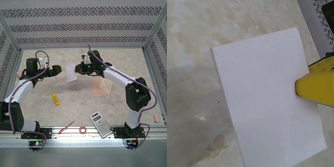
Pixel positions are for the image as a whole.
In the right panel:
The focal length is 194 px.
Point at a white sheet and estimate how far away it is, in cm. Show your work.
Position in the image: (266, 99)
Edges: (254, 37), (290, 166)
Size in pixels = sqrt((290 - 254)^2 + (166 - 37)^2) = 134 px
True size: about 12.2 cm
Distance from the camera = focal length * true size / size in pixels = 194 * 12.2 / 134 = 17.7 cm
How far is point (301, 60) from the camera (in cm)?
18.4
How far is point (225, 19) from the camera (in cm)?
42.5
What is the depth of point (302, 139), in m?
0.180
